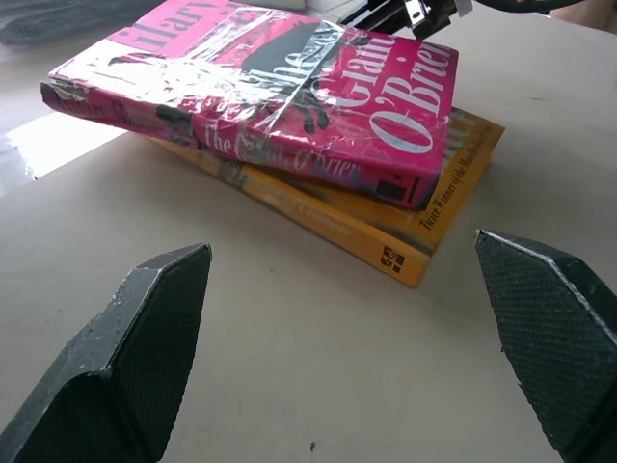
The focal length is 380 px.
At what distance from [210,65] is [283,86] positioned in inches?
1.97

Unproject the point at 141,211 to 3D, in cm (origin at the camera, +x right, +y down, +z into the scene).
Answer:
(-9.6, -1.2, 21.7)

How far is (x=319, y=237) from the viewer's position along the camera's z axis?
8.60 inches

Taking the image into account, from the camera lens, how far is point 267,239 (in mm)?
213

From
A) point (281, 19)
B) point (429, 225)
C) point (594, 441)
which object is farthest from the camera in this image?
point (281, 19)

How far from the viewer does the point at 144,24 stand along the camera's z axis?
0.857 feet

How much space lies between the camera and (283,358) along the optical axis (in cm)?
16.7

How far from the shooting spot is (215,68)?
0.763ft

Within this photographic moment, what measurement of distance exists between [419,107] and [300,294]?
0.427 ft

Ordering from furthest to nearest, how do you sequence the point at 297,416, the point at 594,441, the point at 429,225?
the point at 429,225 > the point at 297,416 > the point at 594,441

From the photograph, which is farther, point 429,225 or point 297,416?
point 429,225

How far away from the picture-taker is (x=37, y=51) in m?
0.297

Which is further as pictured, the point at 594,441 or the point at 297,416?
the point at 297,416

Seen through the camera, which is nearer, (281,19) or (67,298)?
(67,298)

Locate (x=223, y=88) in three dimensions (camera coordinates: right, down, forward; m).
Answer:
(-0.050, -0.084, 0.220)

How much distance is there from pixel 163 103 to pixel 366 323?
159mm

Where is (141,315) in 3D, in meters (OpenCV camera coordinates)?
(-0.029, 0.014, 0.065)

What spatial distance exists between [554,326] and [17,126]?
0.321m

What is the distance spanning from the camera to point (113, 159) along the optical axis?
244mm

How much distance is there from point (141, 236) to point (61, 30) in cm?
22.5

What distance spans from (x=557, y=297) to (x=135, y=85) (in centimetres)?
22.7

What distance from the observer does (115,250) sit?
7.77 inches

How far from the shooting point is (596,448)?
2.48 inches
